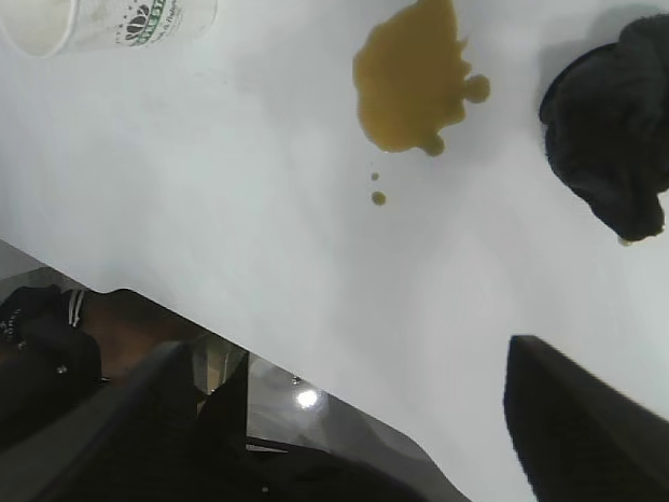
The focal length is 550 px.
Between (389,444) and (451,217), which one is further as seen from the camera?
(389,444)

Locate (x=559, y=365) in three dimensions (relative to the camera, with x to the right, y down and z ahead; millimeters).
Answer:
(40, 20, 98)

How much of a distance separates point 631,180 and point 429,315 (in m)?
0.16

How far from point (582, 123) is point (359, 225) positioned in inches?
6.57

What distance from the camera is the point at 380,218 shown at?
355 millimetres

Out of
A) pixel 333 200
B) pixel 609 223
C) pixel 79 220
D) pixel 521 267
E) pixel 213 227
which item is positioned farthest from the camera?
pixel 79 220

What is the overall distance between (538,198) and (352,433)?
0.29 metres

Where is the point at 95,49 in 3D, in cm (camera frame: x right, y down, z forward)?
(-14.1, -11.9, 32.6)

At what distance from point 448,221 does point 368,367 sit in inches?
4.87

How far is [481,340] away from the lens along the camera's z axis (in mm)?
339

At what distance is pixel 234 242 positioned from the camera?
43.0cm

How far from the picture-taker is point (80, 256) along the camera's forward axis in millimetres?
542

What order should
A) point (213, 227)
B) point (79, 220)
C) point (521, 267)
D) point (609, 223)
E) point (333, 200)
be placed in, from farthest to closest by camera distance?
point (79, 220), point (213, 227), point (333, 200), point (521, 267), point (609, 223)

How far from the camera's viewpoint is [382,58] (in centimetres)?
32.7

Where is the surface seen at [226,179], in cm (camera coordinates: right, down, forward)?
(-8.2, -5.4, 41.9)

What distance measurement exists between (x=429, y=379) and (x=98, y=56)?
0.37 meters

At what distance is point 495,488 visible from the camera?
1.173 feet

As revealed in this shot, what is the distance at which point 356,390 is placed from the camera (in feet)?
1.31

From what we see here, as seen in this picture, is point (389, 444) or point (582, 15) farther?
point (389, 444)

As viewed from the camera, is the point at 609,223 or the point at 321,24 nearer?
the point at 609,223

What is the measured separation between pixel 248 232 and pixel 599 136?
262 mm

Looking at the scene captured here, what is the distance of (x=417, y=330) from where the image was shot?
36.1cm

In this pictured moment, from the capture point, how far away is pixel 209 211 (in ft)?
1.43
